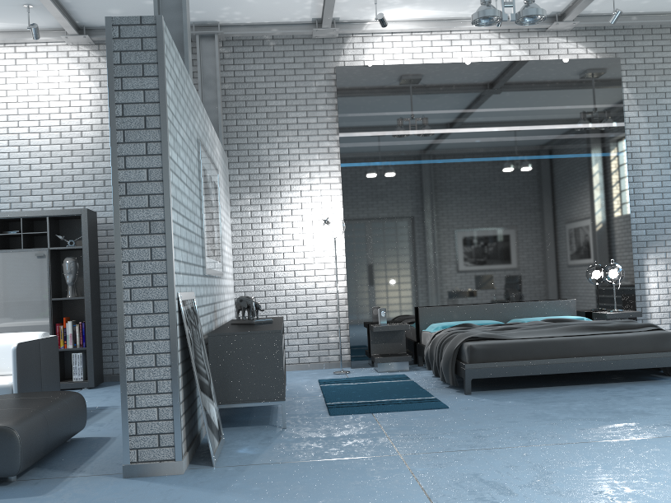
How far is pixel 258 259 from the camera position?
27.8 ft

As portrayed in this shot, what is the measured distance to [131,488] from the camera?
367 cm

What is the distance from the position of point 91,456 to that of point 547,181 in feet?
20.0

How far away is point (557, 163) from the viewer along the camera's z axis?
8614 mm

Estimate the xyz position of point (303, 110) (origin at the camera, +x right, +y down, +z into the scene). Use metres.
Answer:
(-0.38, -1.65, 8.59)

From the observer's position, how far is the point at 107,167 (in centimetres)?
841

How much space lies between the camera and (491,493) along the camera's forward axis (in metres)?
3.28

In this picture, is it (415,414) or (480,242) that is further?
(480,242)

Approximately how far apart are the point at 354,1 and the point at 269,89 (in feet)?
4.72

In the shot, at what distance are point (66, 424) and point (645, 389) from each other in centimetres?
438

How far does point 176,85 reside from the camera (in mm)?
4483

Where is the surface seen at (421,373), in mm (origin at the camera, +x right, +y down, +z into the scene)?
(904, 1275, 7622)

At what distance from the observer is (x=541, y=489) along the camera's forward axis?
3.30 m

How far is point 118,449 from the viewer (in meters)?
4.63

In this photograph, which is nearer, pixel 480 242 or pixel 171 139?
pixel 171 139

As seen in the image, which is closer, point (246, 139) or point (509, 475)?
point (509, 475)

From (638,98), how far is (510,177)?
1.92m

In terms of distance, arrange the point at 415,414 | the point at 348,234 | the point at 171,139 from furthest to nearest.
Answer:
1. the point at 348,234
2. the point at 415,414
3. the point at 171,139

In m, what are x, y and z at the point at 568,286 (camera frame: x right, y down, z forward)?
(2.73, 0.42, 8.55)

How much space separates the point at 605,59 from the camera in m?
8.71

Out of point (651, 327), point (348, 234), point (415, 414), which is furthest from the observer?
point (348, 234)

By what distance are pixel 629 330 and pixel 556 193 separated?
2534 mm

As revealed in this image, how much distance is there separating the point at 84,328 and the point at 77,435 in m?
2.78
